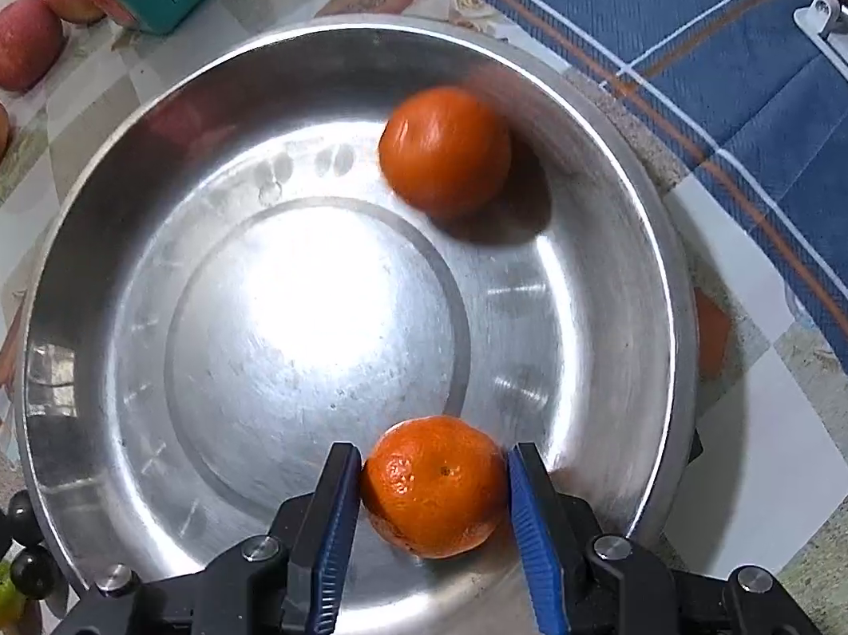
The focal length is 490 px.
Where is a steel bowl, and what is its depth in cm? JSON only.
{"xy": [238, 303], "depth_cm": 16.7}
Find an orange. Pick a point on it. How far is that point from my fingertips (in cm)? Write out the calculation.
Where the fingertips would meet: at (432, 466), depth ≈ 12.9 cm
Orange: at (433, 479), depth ≈ 10.8 cm
Ahead = object depth − fingertip depth = 10.8 − 12.9 = -2.1 cm
Right of the fingertips ≈ 0.0 cm
Down from the fingertips ≈ -0.3 cm
Distance = √(ahead² + right² + down²) = √((-2.1)² + 0.0² + (-0.3)²) = 2.1 cm
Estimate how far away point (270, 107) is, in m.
0.169
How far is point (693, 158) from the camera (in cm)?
14.8
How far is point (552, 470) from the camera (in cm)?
13.5
